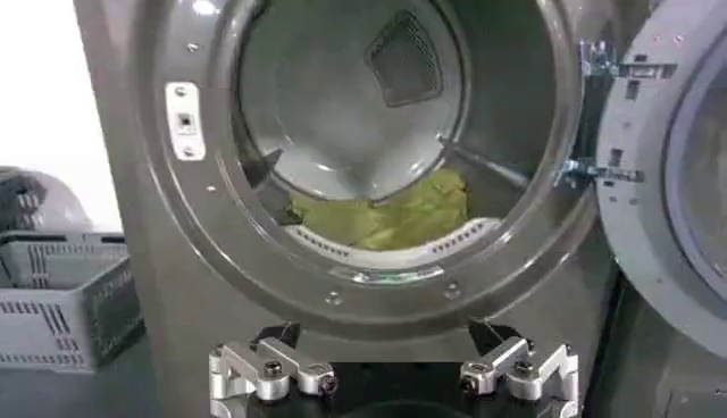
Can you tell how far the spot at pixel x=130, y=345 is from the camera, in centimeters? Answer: 60.4 cm
